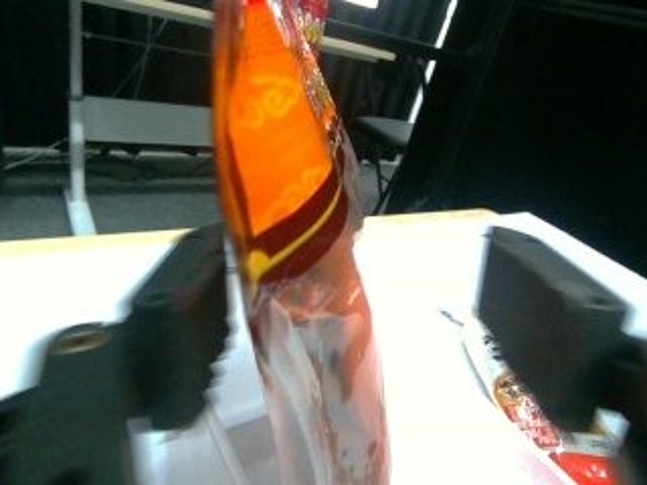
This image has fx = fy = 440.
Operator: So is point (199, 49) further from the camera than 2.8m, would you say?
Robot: No.
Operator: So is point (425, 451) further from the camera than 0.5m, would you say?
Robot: No.
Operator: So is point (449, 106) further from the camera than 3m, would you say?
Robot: No.
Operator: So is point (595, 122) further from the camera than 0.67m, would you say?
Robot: Yes.
